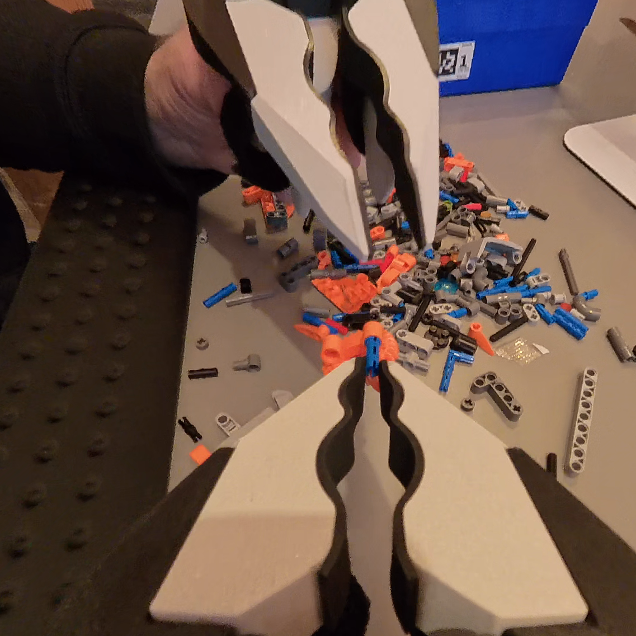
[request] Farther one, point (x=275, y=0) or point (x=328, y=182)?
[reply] Point (x=275, y=0), by depth.
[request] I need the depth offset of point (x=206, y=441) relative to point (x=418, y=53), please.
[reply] by 2.1 in
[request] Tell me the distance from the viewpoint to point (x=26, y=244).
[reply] That's 14.2 in.
